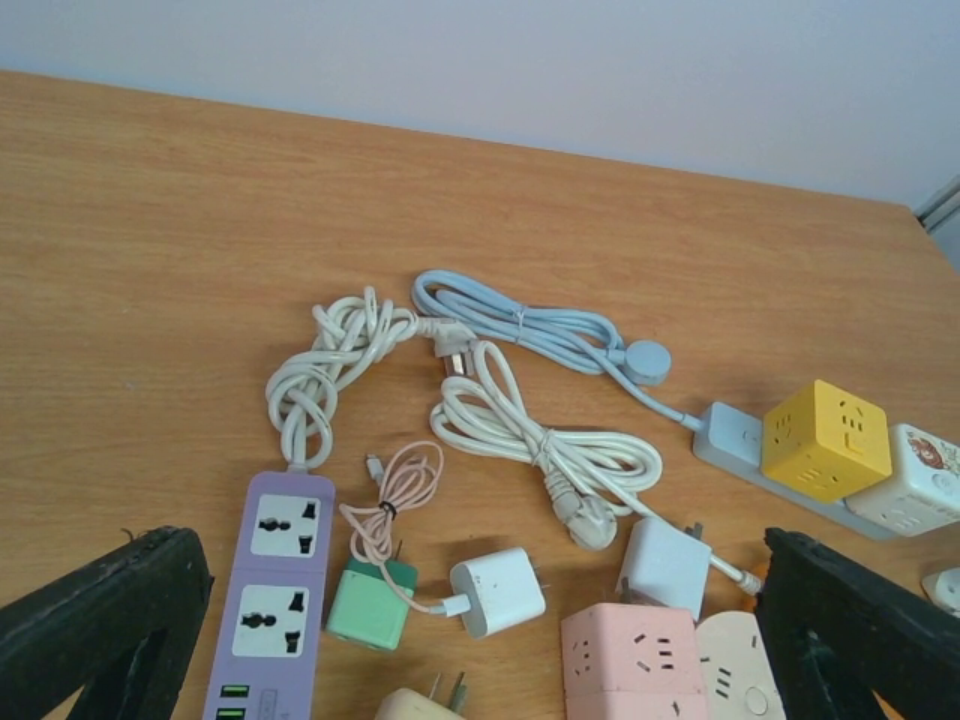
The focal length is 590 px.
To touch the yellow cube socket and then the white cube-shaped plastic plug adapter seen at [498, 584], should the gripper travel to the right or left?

left

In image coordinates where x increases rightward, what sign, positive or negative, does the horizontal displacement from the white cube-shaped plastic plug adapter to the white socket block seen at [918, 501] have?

positive

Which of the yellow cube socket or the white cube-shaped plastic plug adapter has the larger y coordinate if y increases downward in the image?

the white cube-shaped plastic plug adapter

